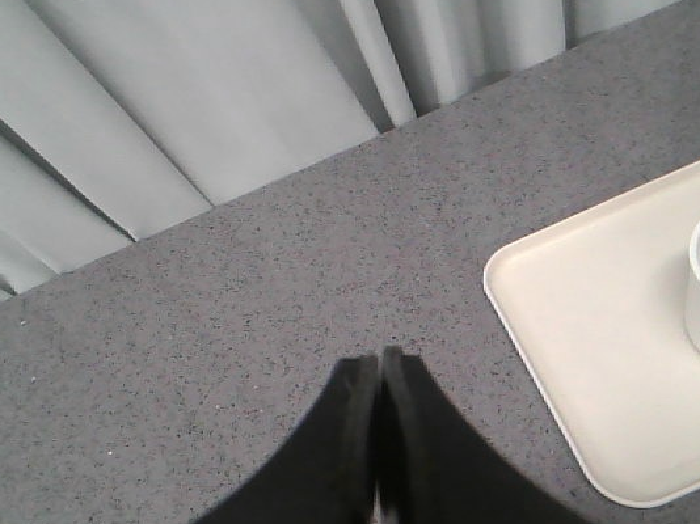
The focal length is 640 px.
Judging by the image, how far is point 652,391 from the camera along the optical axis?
16.92 inches

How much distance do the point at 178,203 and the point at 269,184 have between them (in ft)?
0.307

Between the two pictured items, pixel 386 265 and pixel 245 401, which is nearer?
pixel 245 401

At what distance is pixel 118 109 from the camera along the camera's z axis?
0.573 meters

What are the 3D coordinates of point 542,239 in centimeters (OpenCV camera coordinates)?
(15.7, -1.9, 52.0)

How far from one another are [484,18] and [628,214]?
26.8 centimetres

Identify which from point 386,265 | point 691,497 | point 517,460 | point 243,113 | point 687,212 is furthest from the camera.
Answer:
point 243,113

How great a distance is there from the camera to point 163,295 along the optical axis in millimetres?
632

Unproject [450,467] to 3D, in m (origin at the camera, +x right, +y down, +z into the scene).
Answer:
(0.012, 0.025, 0.079)

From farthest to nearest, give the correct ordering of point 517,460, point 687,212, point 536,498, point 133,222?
point 133,222 → point 687,212 → point 517,460 → point 536,498

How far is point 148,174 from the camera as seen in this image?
0.625m

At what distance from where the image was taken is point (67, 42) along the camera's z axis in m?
0.532

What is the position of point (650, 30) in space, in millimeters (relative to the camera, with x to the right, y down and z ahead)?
(301, -231, 631)

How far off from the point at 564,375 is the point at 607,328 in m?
0.049

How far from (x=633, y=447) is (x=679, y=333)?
0.296ft

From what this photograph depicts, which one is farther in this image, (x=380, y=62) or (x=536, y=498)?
(x=380, y=62)

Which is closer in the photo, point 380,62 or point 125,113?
point 125,113

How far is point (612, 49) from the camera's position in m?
0.634

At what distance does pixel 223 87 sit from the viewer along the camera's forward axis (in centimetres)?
58.8

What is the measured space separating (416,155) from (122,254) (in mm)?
322

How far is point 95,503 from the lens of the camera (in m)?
0.523

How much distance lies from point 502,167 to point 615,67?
0.158 metres

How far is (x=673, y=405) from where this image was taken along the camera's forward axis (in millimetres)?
420
